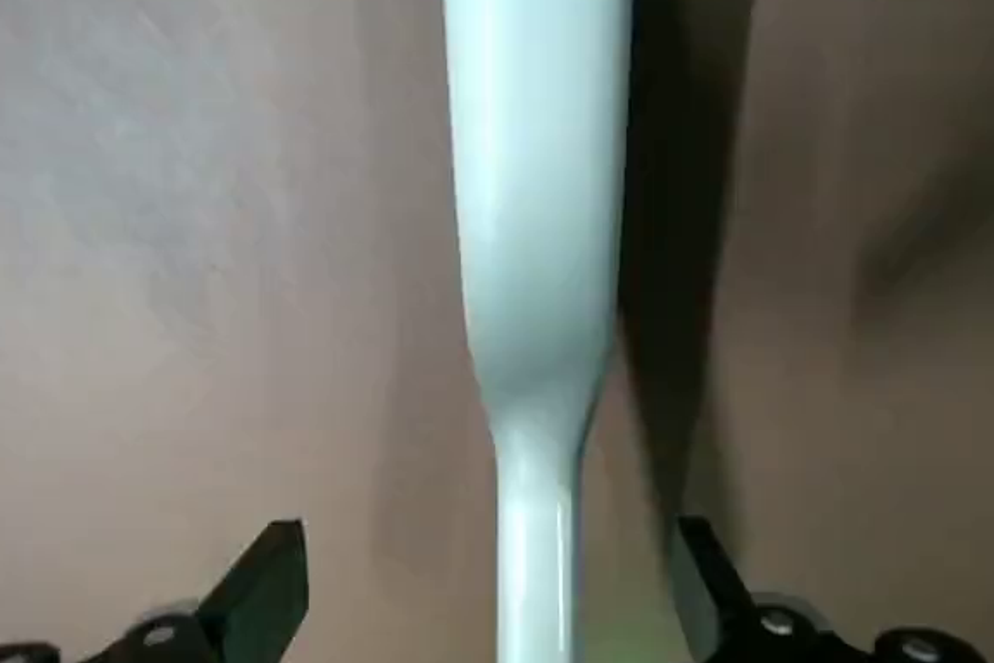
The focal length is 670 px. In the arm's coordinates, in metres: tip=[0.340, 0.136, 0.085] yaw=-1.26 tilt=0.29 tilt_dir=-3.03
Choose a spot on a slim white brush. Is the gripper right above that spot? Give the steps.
Slim white brush: at (541, 138)
Spot straight below the gripper: (503, 479)
Offset right in the picture ≈ 0.011 m
Offset up in the picture ≈ 0.086 m
Picture right, in the arm's axes = (cos(yaw), sin(yaw)) = (cos(-1.26), sin(-1.26)) = (0.306, -0.952)
Picture up, in the arm's axes = (-sin(yaw), cos(yaw)) = (0.952, 0.306)
Move = offset right × picture right + offset up × picture up = 0.011 × (0.306, -0.952) + 0.086 × (0.952, 0.306) = (0.085, 0.016) m
Target = tip + move = (0.340, 0.136) + (0.085, 0.016) = (0.425, 0.152) m
Distance to move = √(0.085² + 0.016²) = 0.086 m
Lined up (within 0.02 m)? 0.086 ≥ 0.02, so no
